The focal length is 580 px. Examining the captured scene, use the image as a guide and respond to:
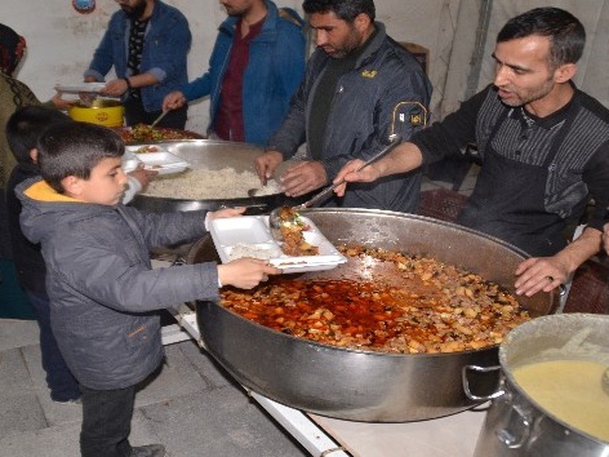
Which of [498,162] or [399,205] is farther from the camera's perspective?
[399,205]

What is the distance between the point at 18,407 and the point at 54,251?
5.83 ft

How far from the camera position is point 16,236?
2.93 metres

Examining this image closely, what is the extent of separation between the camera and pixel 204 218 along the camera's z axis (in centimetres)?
236

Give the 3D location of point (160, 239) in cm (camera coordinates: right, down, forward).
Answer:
(-58, 4, 231)

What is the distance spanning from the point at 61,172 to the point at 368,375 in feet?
4.10

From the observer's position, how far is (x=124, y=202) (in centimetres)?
246

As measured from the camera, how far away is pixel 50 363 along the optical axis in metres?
3.20

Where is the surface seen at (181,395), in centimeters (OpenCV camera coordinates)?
(-74, 100, 346)

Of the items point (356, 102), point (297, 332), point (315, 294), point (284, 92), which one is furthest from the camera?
point (284, 92)

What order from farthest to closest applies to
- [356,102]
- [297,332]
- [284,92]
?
[284,92]
[356,102]
[297,332]

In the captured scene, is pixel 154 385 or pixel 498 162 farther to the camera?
pixel 154 385

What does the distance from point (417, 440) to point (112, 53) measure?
188 inches

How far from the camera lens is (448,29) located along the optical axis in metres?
9.00

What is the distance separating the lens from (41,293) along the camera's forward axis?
9.89 feet

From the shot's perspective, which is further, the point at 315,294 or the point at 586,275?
the point at 586,275

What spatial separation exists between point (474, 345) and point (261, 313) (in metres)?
0.74

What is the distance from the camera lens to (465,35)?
28.6 feet

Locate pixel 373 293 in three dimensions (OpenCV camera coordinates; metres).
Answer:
(0.28, 0.26, 2.35)

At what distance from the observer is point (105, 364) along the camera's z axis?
7.25 ft

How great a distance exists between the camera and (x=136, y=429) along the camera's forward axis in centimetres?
316

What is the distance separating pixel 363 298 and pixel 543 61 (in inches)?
45.0

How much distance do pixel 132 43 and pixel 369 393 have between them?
4.42 m
